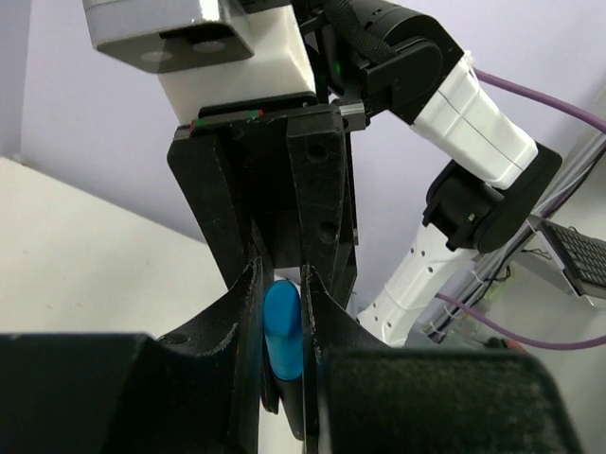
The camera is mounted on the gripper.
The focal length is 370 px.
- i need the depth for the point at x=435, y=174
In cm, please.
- 72.9 centimetres.
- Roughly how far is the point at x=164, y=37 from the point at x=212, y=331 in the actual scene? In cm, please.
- 8.5 centimetres.
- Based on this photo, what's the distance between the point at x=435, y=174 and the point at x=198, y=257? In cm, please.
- 50.3 centimetres.
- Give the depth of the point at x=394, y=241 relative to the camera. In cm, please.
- 80.9 centimetres.
